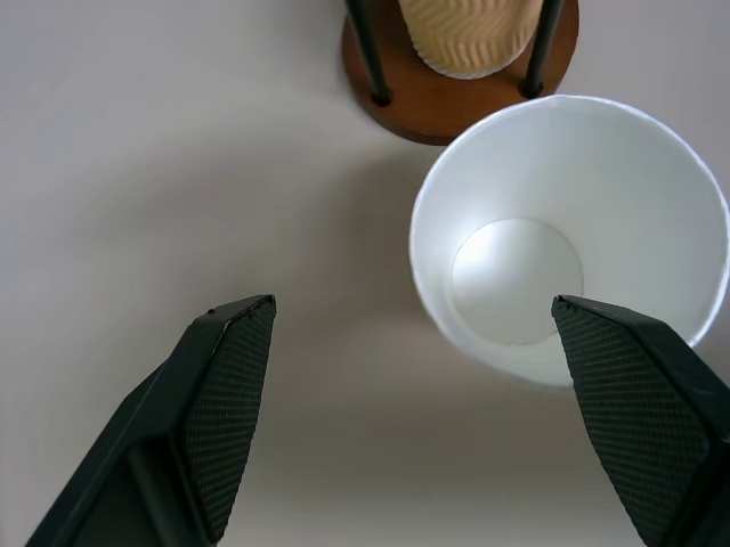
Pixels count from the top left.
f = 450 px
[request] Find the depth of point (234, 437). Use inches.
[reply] About 3.0 inches.
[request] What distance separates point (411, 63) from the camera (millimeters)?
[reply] Roughly 220 millimeters.
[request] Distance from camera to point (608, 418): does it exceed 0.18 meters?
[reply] no
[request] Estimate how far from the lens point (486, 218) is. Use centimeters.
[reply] Somewhere near 19.8 centimeters.
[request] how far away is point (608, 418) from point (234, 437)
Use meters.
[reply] 0.066 meters or so.
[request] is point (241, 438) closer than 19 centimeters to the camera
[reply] yes
